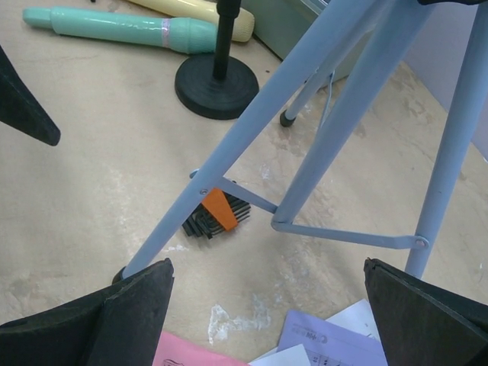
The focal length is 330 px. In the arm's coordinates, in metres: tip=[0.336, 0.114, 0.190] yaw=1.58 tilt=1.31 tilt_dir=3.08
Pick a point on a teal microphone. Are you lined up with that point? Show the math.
Teal microphone: at (185, 34)
Where the gripper would land if it went straight down: (220, 333)
Gap right in the picture ≈ -0.077 m
Gap up in the picture ≈ 0.352 m
Picture right, in the arm's axes = (cos(yaw), sin(yaw)) = (cos(1.58), sin(1.58)) = (-0.009, 1.000)
Picture up, in the arm's axes = (-sin(yaw), cos(yaw)) = (-1.000, -0.009)
Move = gap right × picture right + gap up × picture up = -0.077 × (-0.009, 1.000) + 0.352 × (-1.000, -0.009) = (-0.351, -0.080) m
Target = tip + move = (0.336, 0.114) + (-0.351, -0.080) = (-0.015, 0.034) m
Length of the move = √((-0.351)² + (-0.080)²) = 0.360 m
Lined up (within 0.02 m)? 0.360 ≥ 0.02, so no
